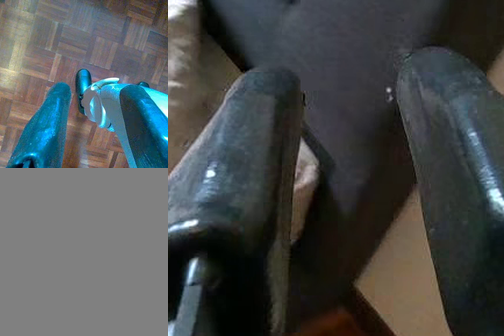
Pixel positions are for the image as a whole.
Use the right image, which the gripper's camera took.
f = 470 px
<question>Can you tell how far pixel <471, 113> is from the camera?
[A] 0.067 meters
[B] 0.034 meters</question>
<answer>[A]</answer>
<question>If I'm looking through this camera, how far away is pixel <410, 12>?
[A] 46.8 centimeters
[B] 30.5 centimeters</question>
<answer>[A]</answer>
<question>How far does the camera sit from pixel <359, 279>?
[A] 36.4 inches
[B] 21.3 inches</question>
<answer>[A]</answer>
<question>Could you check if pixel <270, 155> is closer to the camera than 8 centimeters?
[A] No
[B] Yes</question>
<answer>[B]</answer>
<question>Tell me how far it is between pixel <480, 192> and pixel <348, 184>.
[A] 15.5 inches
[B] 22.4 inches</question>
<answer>[B]</answer>
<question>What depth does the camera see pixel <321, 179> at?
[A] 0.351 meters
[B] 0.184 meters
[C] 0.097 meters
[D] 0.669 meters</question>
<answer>[D]</answer>
